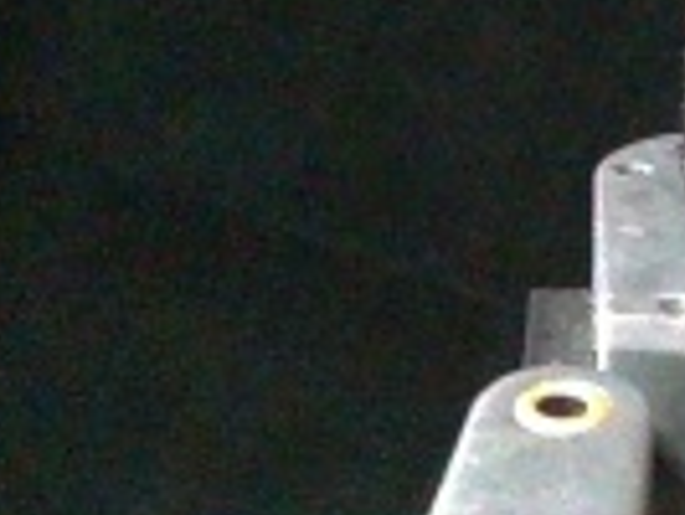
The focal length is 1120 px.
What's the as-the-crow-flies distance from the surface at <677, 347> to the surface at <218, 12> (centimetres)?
114.7 centimetres.

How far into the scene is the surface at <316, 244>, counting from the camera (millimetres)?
1297 millimetres.

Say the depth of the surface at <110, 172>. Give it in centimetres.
120.8 centimetres.

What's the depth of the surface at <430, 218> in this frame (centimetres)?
132.8 centimetres.

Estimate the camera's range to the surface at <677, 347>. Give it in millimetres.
82 millimetres.

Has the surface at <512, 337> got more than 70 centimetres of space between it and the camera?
Yes.

